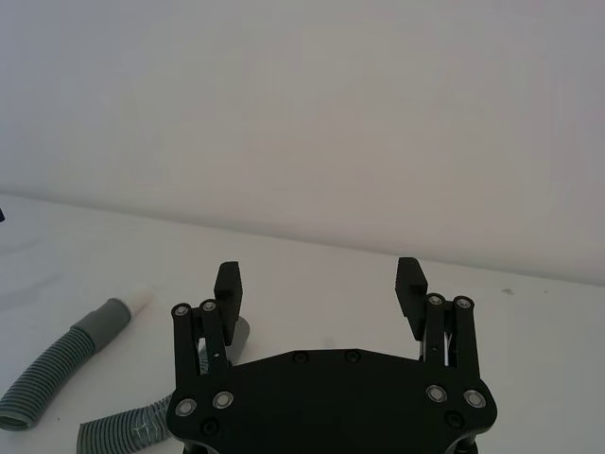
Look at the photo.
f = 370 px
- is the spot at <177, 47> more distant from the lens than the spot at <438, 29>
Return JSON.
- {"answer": true}
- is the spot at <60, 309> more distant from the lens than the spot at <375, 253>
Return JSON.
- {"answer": false}
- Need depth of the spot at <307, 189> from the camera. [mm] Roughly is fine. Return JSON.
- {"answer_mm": 419}
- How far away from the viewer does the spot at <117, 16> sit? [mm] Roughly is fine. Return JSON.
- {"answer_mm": 366}
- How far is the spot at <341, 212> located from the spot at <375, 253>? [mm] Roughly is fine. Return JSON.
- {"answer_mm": 62}
